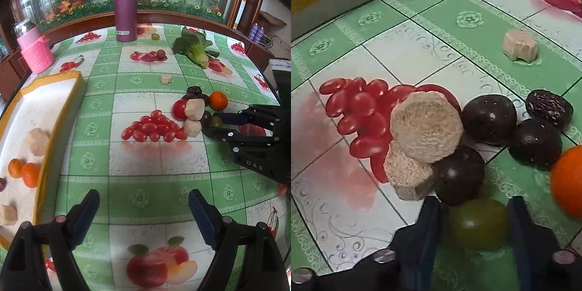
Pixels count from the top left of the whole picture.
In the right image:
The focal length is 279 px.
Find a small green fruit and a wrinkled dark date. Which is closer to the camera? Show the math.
Small green fruit: at (479, 223), depth ≈ 10.8 cm
Wrinkled dark date: at (548, 109), depth ≈ 13.9 cm
Comparison: 10.8 < 13.9
Closer: small green fruit
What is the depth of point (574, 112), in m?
0.158
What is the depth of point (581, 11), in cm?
21.9
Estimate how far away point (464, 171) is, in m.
0.110
